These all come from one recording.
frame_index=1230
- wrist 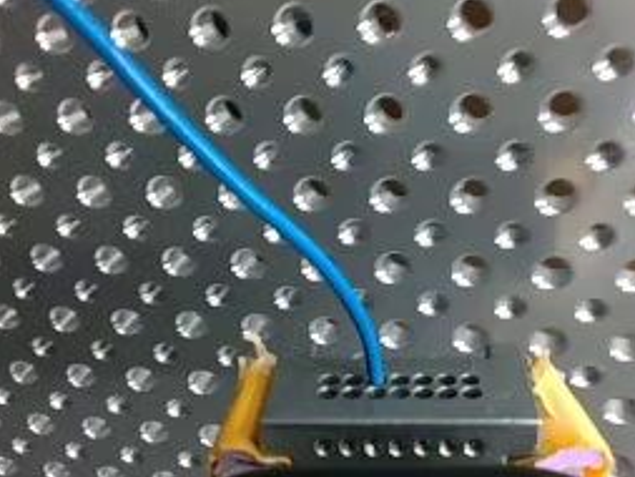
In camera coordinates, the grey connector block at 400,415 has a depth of 11 centimeters.
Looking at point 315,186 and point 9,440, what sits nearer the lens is point 315,186.
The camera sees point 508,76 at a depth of 17 centimeters.
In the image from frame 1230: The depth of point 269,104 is 18 centimeters.
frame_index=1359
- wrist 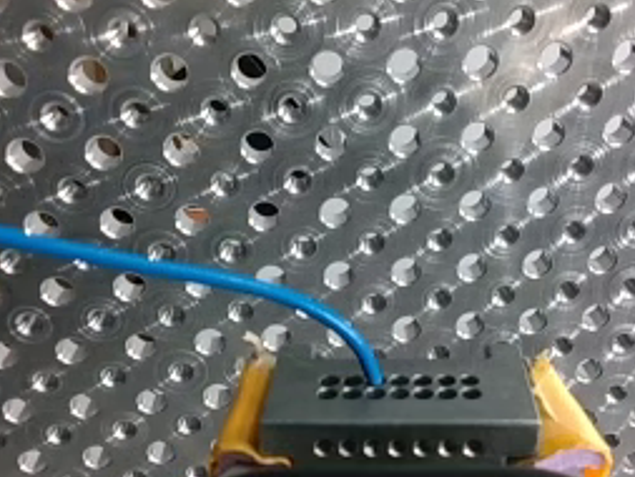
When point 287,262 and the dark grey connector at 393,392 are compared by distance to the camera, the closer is the dark grey connector at 393,392.
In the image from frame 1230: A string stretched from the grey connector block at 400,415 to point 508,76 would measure 9 centimeters.
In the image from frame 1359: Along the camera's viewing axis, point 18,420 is 24 centimeters out.
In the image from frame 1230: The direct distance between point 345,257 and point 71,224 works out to 8 centimeters.
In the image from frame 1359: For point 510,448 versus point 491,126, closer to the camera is point 510,448.
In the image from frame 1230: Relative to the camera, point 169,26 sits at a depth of 18 centimeters.
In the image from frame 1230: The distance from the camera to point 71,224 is 22 centimeters.
